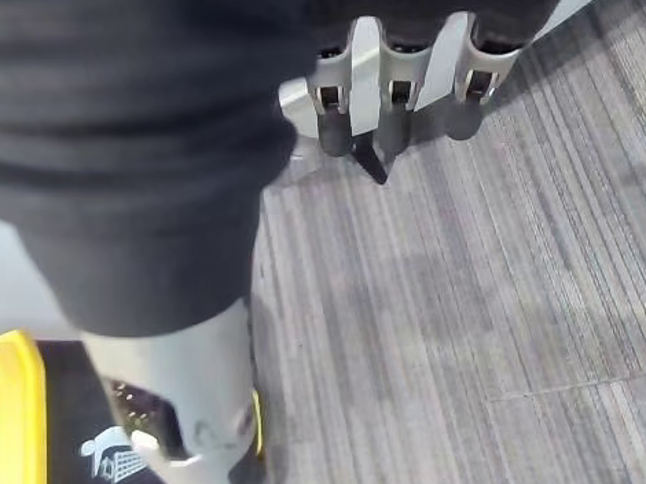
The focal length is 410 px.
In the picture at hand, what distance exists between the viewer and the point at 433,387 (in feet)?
2.08

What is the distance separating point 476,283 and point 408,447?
0.904ft

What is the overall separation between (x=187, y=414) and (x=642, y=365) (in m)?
0.60

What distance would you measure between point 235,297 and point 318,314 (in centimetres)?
73.3

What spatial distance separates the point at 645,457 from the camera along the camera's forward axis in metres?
0.47

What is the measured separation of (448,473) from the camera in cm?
59.3

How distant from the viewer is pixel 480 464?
0.57 meters

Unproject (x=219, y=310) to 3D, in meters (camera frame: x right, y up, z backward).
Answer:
(-0.015, -0.010, -0.061)

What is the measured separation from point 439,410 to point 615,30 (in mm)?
603

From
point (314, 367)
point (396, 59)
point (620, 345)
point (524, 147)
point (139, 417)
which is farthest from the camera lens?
point (314, 367)

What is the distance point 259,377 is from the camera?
32.95 inches

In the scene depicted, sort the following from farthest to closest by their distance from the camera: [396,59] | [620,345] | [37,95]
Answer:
[620,345], [396,59], [37,95]

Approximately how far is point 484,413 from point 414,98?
56.6 centimetres

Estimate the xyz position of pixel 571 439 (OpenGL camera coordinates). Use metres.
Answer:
(0.317, -0.252, -0.516)

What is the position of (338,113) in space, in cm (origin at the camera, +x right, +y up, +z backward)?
(0.5, 4.2, -13.5)

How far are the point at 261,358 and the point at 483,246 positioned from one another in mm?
485

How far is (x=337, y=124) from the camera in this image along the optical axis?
0.14 m

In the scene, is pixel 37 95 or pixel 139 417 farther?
pixel 139 417

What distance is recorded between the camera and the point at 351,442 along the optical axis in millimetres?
693

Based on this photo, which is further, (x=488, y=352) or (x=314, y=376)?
(x=314, y=376)

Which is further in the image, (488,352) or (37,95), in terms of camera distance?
(488,352)

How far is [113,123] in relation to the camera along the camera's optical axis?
4.6 cm

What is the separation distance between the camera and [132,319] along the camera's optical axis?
0.06 metres
